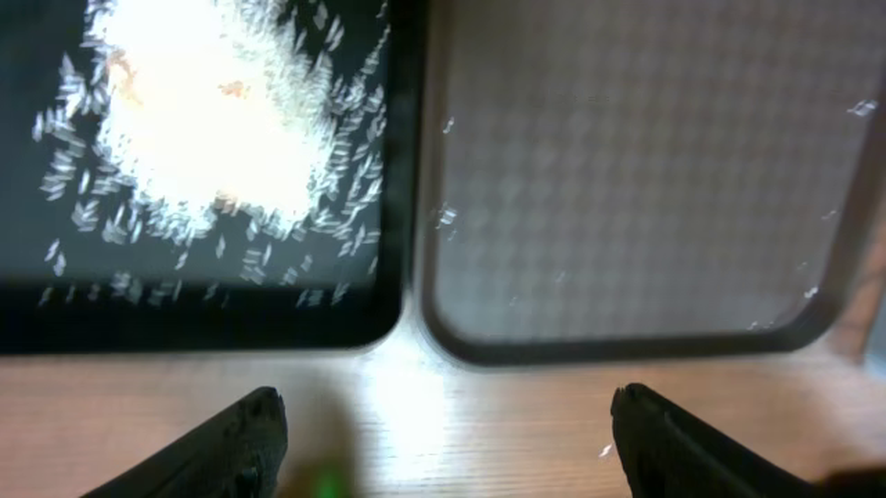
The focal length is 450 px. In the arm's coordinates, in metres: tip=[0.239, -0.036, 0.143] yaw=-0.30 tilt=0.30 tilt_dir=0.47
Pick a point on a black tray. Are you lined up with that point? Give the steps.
Black tray: at (654, 136)
Where the gripper would land: (381, 245)
Offset right in the image ≈ 0.155 m
Offset up in the image ≈ 0.058 m
Image right, in the arm's axes = (cos(yaw), sin(yaw)) = (cos(-0.30), sin(-0.30)) = (0.955, -0.296)
Image up, in the arm's axes = (-sin(yaw), cos(yaw)) = (0.296, 0.955)
Move = offset right * image right + offset up * image up = 0.155 * (0.955, -0.296) + 0.058 * (0.296, 0.955) = (0.165, 0.010) m
Target = tip + move = (0.239, -0.036) + (0.165, 0.010) = (0.404, -0.026) m
Distance to move = sqrt(0.165^2 + 0.010^2) = 0.165 m
Lined up (within 0.02 m)? 0.165 >= 0.02, so no
